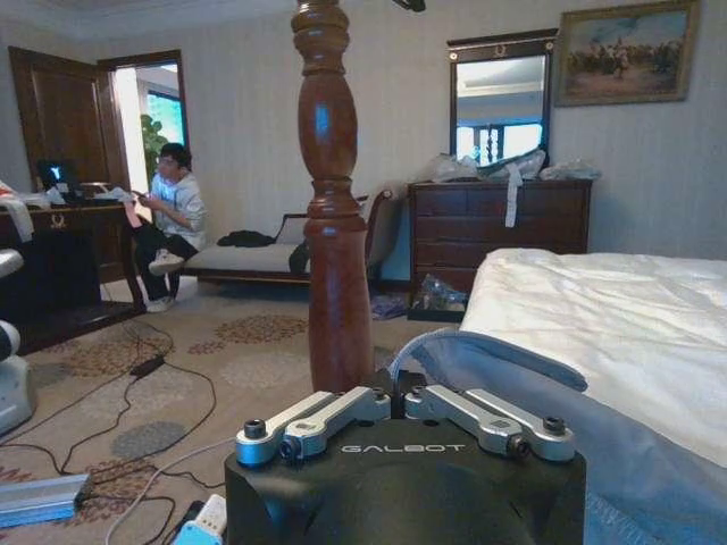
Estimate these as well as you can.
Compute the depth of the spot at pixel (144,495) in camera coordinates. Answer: Around 130.7 centimetres.
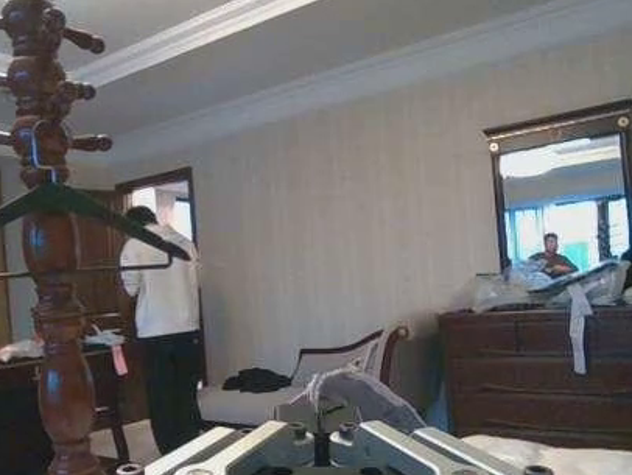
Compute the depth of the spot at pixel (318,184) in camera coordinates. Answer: Around 426.1 centimetres.
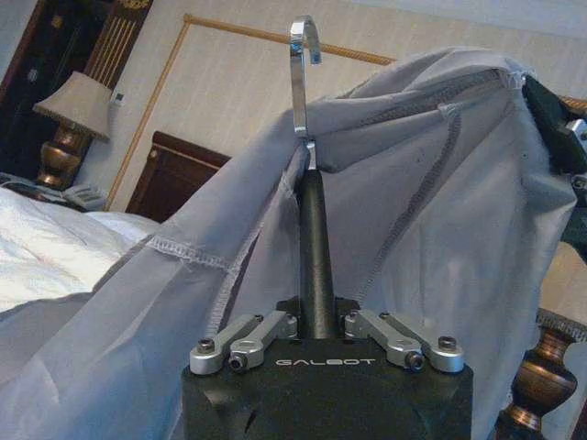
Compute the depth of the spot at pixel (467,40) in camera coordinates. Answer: Around 183.8 centimetres.
